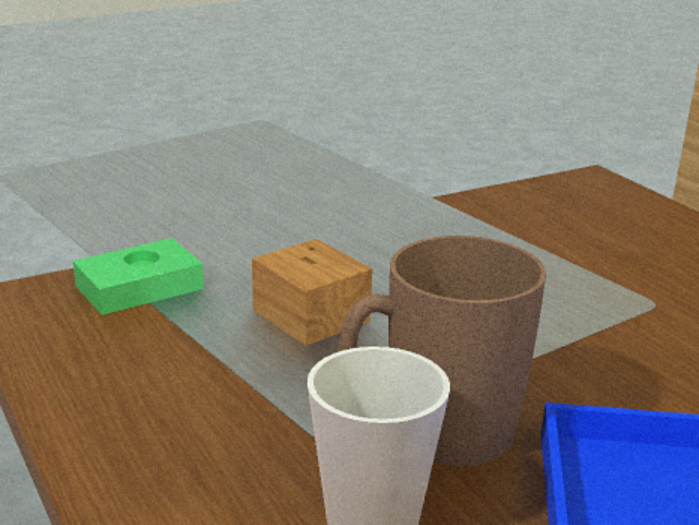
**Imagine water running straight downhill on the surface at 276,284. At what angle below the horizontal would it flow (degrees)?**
roughly 89°

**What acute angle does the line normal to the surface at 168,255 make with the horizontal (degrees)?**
roughly 90°

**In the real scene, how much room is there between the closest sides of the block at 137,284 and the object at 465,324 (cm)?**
roughly 20.6 centimeters

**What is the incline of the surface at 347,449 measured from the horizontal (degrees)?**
roughly 83°

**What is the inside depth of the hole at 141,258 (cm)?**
roughly 0.9 centimeters

